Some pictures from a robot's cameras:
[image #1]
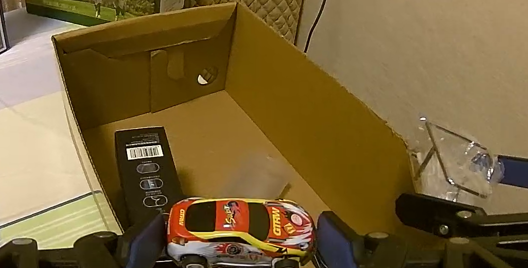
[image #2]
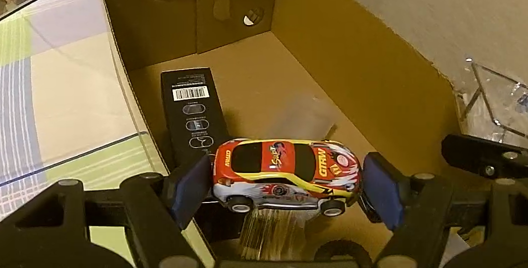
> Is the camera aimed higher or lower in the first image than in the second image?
Higher
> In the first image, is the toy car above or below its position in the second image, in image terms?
Below
